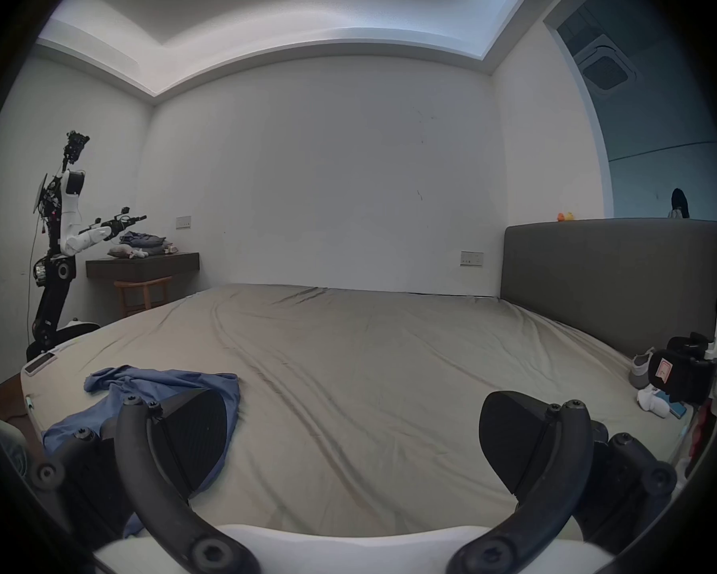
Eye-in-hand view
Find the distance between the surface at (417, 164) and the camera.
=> ~130.5 cm
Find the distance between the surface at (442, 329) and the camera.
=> ~82.0 cm
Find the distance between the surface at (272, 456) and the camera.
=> ~26.1 cm
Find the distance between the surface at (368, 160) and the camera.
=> ~130.7 cm
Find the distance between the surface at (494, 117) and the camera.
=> ~119.2 cm
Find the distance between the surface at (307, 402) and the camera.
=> ~40.1 cm
